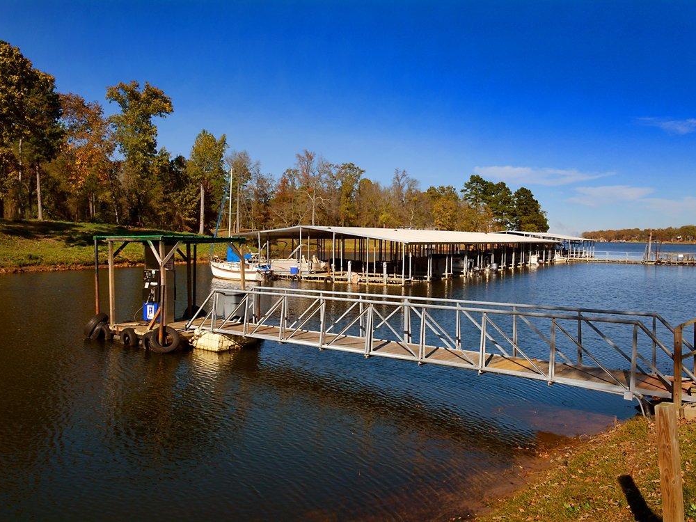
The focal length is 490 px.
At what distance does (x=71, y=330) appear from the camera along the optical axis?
1938cm

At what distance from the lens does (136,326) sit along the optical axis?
710 inches

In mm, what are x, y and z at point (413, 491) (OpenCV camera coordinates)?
(1077, 3808, 7994)

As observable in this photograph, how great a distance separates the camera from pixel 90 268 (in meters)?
43.0

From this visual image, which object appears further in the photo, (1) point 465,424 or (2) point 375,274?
(2) point 375,274

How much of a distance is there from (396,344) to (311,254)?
49.6 m

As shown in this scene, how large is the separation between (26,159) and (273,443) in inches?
2125

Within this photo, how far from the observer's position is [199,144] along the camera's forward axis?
67.1 metres

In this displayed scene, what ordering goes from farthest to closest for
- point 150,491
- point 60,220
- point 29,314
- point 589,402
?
point 60,220, point 29,314, point 589,402, point 150,491

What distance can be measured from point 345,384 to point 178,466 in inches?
217

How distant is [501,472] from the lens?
336 inches

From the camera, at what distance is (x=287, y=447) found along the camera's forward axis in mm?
9688

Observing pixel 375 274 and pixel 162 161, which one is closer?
pixel 375 274

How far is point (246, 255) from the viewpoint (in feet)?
168

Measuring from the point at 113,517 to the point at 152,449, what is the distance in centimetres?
224

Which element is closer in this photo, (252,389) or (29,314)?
(252,389)

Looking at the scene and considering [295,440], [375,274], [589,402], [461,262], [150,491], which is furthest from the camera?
[461,262]

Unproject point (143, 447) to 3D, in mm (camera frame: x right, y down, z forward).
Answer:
(-4017, 3682, 9702)

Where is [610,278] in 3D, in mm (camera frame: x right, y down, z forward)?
(25051, 1699, 45617)

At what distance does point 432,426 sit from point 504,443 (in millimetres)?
1621

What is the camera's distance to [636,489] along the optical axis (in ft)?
22.0

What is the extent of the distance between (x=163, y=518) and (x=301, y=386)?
618cm

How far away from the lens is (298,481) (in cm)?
842
